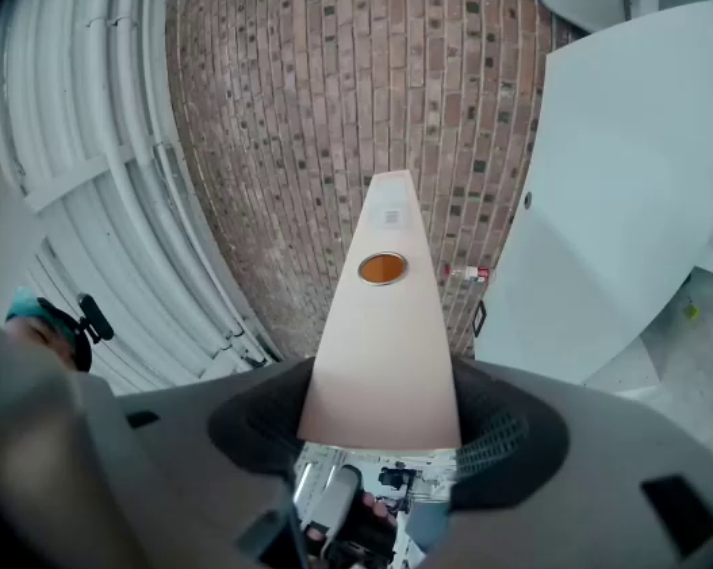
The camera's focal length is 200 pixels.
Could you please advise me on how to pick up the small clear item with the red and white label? It looks like a small bottle, so grip it gently around the middle to avoid crushing it.
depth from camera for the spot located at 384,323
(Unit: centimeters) 10.3 cm
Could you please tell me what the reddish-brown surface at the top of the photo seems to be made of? It seems to be made of bricks.
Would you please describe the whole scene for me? A pale, tapering panel with an orange oval on it sits in the middle, between dark grey gripper parts. Behind it is a patterned reddish-brown surface, with white pipes on the left and a large white panel on the right. Part of a person's head in a teal cap shows at the left edge, and a hand is visible near the bottom.
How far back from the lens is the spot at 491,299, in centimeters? 80.7 cm
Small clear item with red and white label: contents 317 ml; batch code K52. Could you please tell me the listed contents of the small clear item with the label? Its listed contents are 317 ml.
